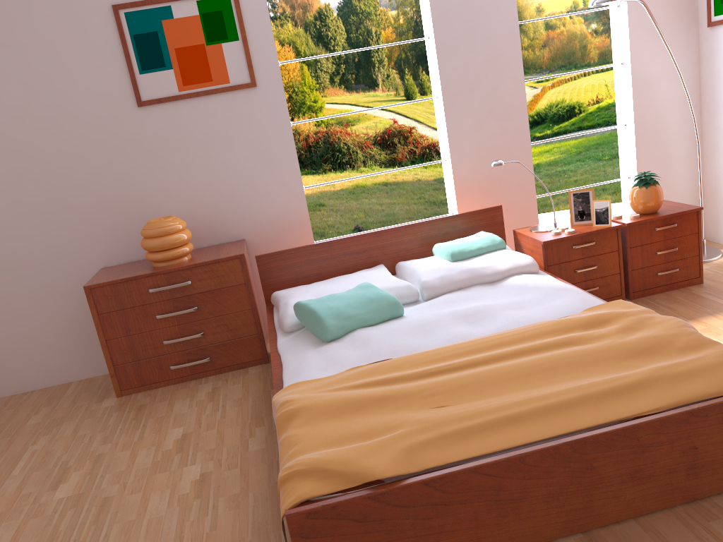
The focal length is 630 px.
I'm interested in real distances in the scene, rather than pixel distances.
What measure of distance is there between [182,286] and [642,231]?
7.92 ft

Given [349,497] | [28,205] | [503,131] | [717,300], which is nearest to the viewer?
[349,497]

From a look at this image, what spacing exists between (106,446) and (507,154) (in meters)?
2.69

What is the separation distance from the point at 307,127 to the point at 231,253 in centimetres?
257

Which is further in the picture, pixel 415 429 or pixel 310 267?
pixel 310 267

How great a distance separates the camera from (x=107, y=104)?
3.34 m

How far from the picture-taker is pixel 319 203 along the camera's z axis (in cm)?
574

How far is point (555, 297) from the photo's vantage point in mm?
2729

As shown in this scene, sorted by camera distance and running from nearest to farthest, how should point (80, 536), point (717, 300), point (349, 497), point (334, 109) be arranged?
point (349, 497)
point (80, 536)
point (717, 300)
point (334, 109)

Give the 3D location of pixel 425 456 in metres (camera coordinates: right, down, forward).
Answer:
(0.17, 0.50, 1.70)

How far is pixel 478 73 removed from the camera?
364 centimetres

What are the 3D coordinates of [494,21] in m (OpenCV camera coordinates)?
(0.76, -1.43, 3.59)

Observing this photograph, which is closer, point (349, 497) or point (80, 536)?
point (349, 497)

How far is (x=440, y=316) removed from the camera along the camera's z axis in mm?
2691

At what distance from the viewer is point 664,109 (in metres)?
3.89

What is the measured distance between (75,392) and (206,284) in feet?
3.33

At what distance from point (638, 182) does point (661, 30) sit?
0.92 metres

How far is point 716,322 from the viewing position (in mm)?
2910

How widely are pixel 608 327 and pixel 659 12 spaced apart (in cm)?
247

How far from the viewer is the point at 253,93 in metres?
3.45

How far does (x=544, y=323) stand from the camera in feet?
7.74

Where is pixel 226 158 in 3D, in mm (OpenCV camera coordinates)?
(-757, -630, 3505)

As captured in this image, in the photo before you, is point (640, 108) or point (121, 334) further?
point (640, 108)
